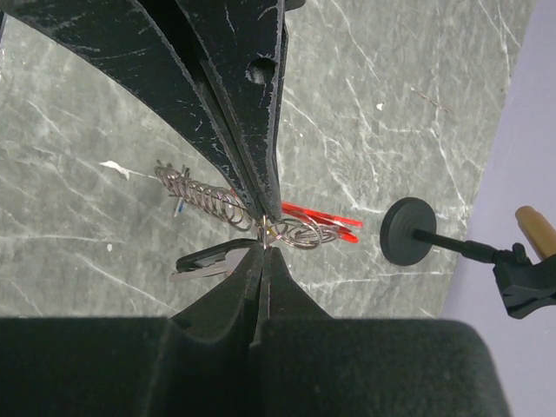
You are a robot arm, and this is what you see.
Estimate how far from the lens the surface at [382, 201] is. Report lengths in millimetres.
571 mm
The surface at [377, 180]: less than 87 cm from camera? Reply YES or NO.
YES
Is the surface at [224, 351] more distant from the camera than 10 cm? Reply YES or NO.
NO
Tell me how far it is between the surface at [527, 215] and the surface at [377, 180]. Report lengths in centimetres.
19.9 cm
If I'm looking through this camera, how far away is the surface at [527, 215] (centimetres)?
49.0 cm
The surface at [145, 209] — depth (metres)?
0.414 m
